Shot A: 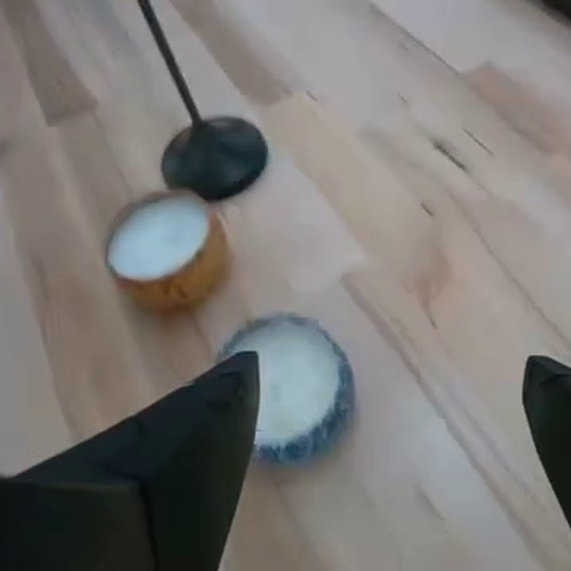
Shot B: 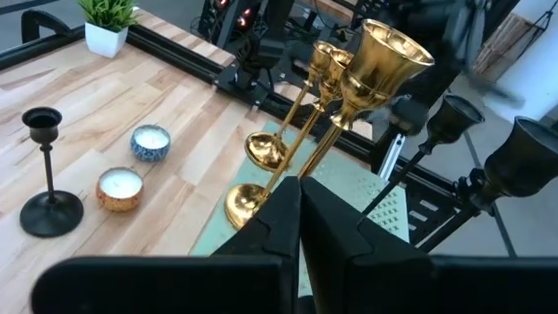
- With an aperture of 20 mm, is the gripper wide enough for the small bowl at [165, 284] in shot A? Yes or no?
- no
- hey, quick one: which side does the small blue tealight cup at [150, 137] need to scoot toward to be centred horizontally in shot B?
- right
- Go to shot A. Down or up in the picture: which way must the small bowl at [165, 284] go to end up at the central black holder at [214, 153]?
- up
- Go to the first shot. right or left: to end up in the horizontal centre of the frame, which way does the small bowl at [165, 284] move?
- right
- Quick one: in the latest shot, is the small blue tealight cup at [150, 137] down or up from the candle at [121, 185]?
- up
